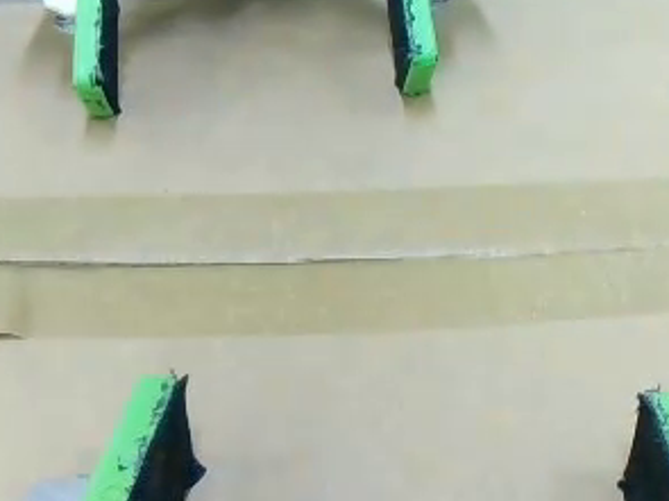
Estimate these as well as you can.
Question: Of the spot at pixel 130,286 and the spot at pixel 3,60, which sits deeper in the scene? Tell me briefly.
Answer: The spot at pixel 3,60, it's more distant.

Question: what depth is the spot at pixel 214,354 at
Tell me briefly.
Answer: 17.2 centimeters, roughly.

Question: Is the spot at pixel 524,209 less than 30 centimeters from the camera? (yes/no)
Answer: yes

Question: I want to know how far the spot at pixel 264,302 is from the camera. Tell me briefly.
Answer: Roughly 18.1 centimeters from the viewpoint.

